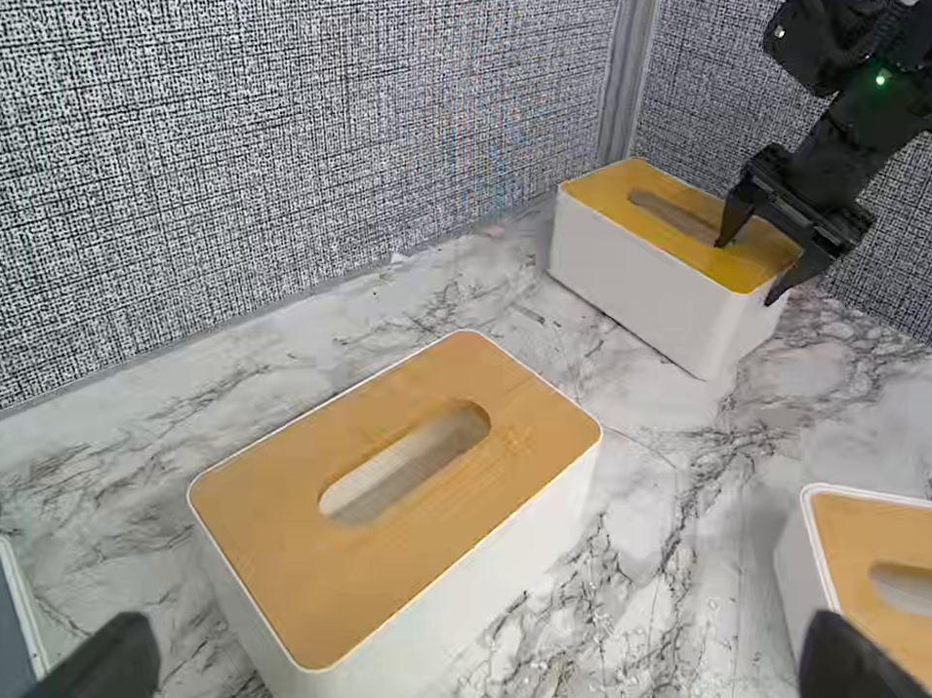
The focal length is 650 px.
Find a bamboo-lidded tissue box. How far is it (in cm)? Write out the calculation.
Position in the image: (381, 523)
Opposite edges: (287, 424), (488, 622)
Apparent size = √((488 − 287)² + (622 − 424)²) = 282 px
Physical size ≈ 15.3 cm
Depth = focal length × physical size ÷ apparent size = 650 × 15.3 ÷ 282 = 35.3 cm
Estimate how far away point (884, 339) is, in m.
0.637
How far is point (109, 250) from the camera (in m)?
0.543
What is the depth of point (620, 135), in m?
0.909
